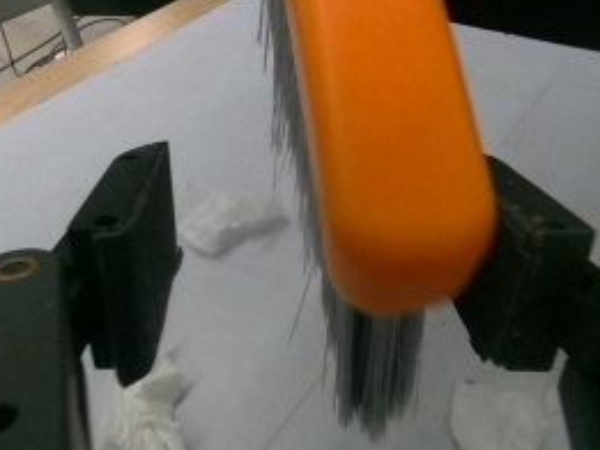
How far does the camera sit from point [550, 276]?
8.0 centimetres
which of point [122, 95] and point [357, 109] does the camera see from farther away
point [122, 95]
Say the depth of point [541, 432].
18.0 centimetres
